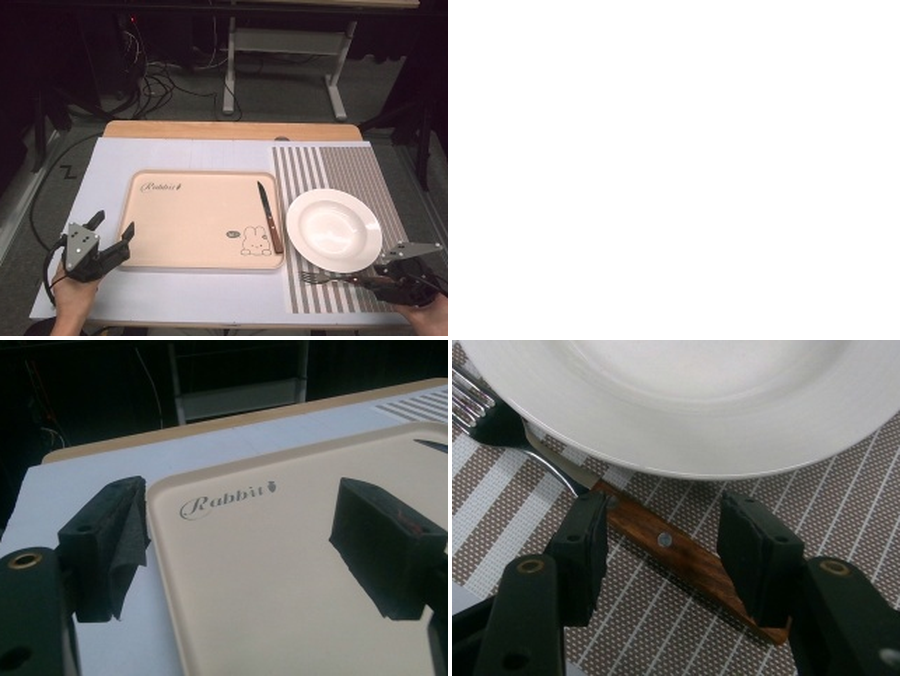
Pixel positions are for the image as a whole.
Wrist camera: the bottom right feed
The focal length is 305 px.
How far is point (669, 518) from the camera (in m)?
0.138
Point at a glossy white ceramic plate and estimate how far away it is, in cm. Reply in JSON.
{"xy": [707, 403], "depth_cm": 13.9}
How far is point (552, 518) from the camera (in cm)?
13.6
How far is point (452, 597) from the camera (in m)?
0.128
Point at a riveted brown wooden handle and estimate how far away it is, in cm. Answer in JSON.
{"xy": [672, 543], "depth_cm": 12.8}
